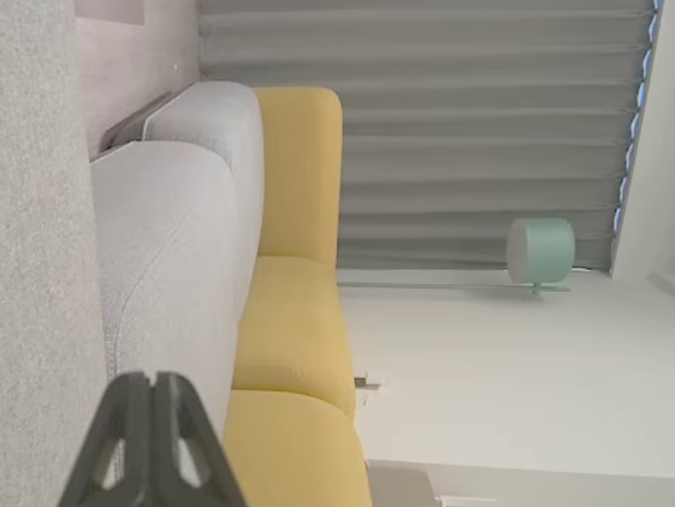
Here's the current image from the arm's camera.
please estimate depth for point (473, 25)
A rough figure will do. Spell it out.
twelve feet
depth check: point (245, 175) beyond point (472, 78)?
no
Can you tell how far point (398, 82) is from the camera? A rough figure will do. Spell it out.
twelve feet
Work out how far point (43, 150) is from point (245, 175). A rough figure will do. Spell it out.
five feet
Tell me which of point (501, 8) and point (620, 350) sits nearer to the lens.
point (620, 350)
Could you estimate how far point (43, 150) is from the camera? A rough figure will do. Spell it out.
one foot
